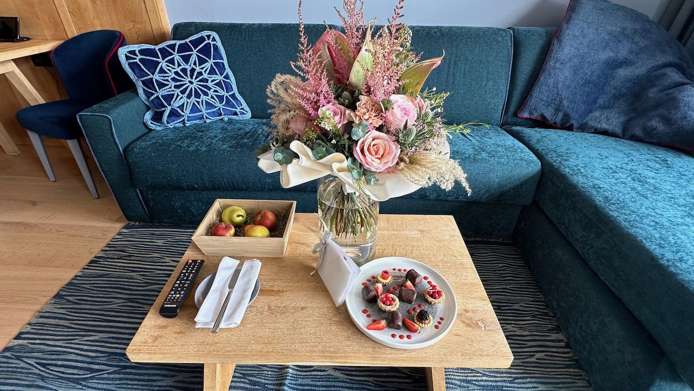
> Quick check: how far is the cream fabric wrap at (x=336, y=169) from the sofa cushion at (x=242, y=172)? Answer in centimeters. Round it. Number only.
84
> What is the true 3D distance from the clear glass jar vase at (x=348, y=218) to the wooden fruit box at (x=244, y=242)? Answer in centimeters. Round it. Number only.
29
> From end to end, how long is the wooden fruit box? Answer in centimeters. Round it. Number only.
28
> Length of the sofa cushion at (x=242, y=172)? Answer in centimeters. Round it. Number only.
162
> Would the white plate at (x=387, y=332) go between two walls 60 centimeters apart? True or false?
true
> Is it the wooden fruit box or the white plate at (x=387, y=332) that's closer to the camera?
white plate
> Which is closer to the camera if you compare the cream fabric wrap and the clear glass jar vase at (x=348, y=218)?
cream fabric wrap
